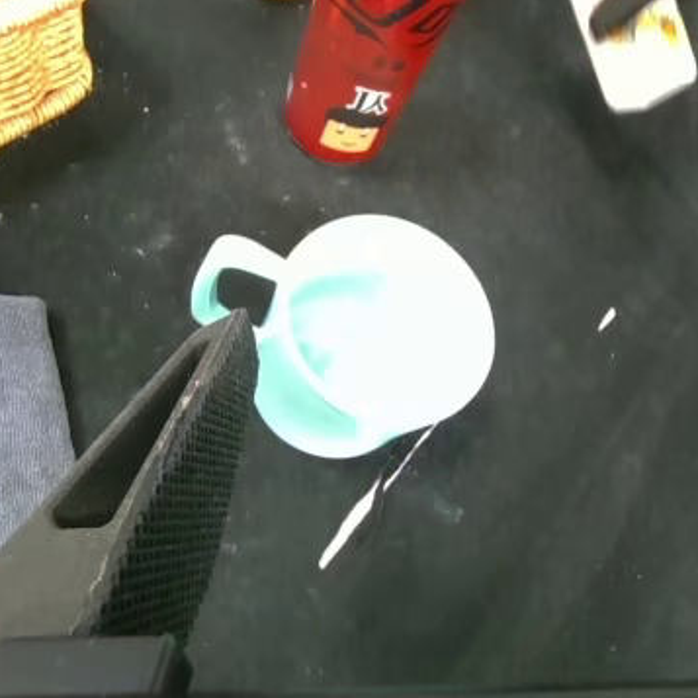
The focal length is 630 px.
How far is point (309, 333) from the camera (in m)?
0.210
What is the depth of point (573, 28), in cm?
47.7
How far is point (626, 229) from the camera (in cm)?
42.9
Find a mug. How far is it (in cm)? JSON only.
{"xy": [372, 337], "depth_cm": 21.6}
